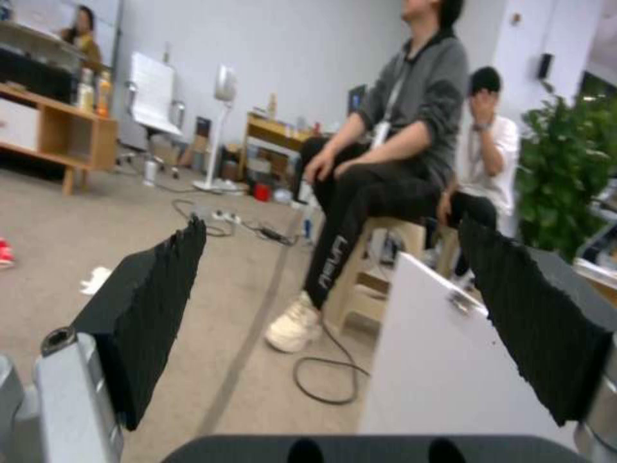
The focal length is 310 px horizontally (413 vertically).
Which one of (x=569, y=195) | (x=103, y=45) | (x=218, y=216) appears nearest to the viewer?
(x=218, y=216)

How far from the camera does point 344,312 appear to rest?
1.340m

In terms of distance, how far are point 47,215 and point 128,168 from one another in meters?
1.816

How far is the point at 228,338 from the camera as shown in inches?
42.75

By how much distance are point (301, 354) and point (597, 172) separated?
3.417 metres

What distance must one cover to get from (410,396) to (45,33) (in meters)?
3.754

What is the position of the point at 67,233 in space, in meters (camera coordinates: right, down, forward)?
(-1.118, 0.005, 1.439)

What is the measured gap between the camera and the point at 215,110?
491.8cm

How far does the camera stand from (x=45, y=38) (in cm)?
283.0

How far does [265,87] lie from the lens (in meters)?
5.015

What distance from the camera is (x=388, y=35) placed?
5173mm

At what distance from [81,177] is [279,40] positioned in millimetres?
3504

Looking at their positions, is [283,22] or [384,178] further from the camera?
[283,22]

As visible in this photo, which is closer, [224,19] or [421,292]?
[421,292]

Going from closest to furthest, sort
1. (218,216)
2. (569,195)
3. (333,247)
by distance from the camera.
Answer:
(333,247) → (218,216) → (569,195)

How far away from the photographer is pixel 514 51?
145.02 inches

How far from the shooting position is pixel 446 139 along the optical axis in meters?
1.226

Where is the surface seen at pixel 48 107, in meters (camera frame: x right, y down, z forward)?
(-1.561, -0.558, 1.868)

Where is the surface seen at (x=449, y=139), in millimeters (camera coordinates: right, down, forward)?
(557, -273, 1238)

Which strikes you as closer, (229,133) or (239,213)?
(239,213)

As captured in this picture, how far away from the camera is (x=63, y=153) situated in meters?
2.034

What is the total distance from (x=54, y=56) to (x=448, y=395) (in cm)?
396.2

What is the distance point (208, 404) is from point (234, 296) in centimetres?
60.5
